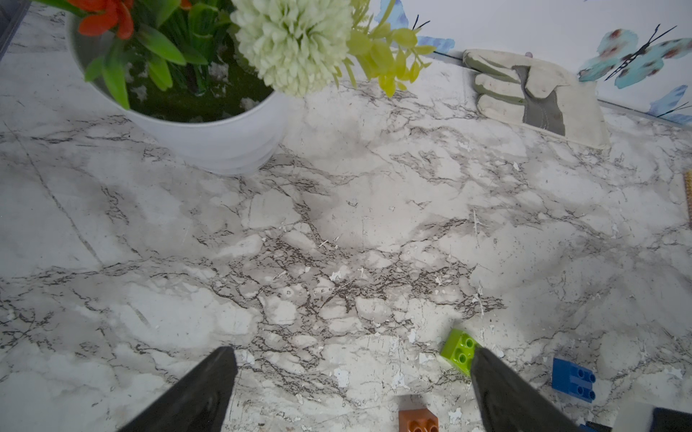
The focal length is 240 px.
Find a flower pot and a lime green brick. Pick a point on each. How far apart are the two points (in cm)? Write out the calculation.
Flower pot: pixel (229, 146), depth ≈ 17.1 cm
Lime green brick: pixel (460, 345), depth ≈ 24.6 cm
Offset across the image ≈ 25.8 cm
Depth offset = 24.6 − 17.1 = 7.5 cm
Total distance = √(offset across the image² + depth offset²) = √(25.8² + 7.5²) = 26.9 cm
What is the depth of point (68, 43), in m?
0.135
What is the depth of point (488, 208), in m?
0.314
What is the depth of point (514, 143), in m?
0.350
